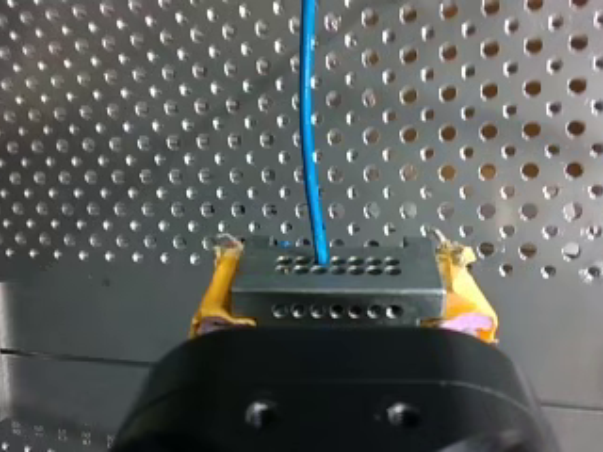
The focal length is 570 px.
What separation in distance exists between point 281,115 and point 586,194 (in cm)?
17.2

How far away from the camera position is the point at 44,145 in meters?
0.399

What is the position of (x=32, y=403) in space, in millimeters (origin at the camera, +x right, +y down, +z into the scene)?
(-196, 131, 429)

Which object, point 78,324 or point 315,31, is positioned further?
point 78,324

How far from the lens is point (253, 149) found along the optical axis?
344 millimetres

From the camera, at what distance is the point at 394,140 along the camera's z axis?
31.3 cm

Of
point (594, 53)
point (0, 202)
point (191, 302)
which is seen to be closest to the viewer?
point (594, 53)

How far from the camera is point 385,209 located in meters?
0.321

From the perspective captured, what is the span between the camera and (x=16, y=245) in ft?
1.378

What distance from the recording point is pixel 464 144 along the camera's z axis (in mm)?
300

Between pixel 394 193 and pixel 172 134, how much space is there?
145mm

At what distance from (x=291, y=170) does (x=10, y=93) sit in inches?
8.14

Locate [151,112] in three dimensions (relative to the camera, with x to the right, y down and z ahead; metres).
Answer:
(-0.093, -0.071, 0.365)

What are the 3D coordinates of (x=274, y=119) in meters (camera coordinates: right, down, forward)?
(-0.016, -0.062, 0.337)

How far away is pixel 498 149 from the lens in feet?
0.964

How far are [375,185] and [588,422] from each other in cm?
17.2

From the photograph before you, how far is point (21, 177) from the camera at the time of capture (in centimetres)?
41.0

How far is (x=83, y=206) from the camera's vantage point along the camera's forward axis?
393 millimetres

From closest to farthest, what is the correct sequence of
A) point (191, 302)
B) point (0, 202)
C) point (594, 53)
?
point (594, 53), point (191, 302), point (0, 202)

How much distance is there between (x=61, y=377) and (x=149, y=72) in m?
0.224

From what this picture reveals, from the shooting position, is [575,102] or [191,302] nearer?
[575,102]

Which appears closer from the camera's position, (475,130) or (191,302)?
(475,130)

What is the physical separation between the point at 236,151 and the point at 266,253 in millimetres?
232
